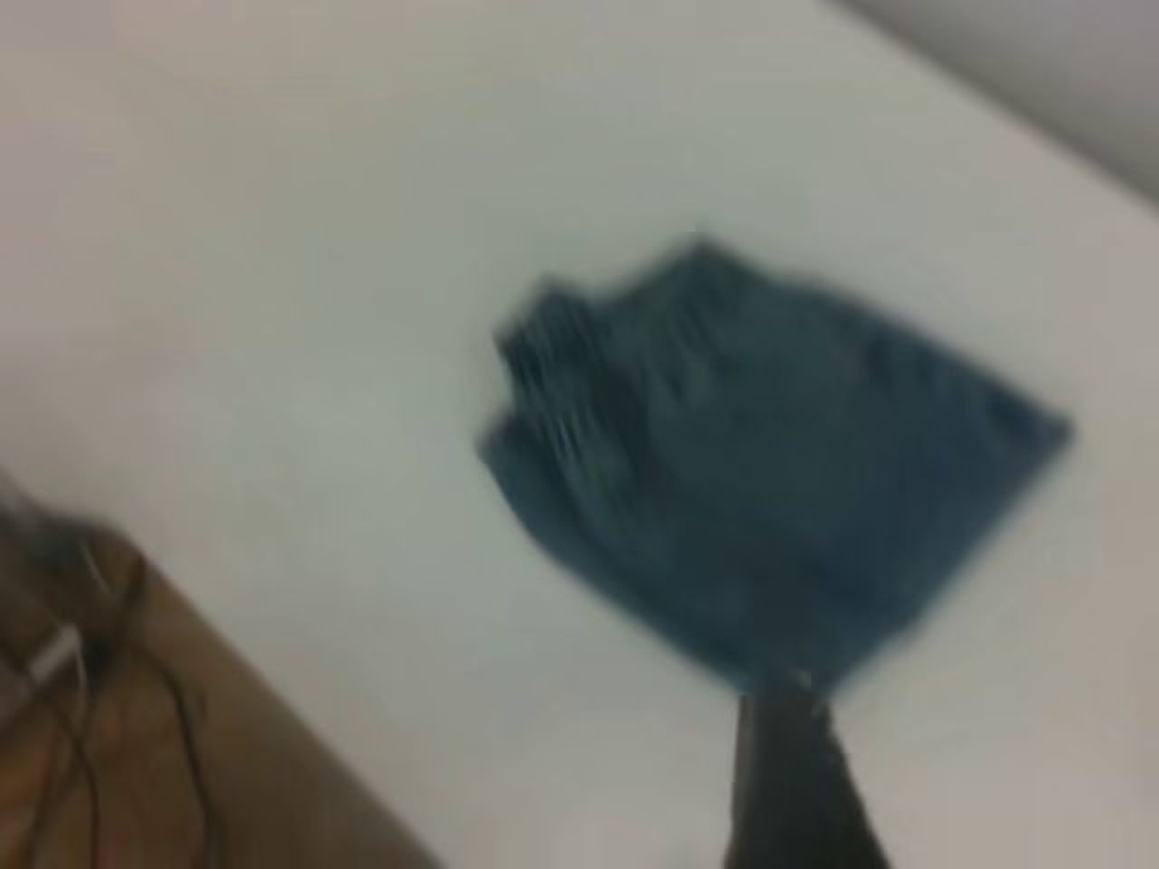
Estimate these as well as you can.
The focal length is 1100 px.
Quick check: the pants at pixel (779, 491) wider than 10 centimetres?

Yes

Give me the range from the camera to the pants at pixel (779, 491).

608 millimetres

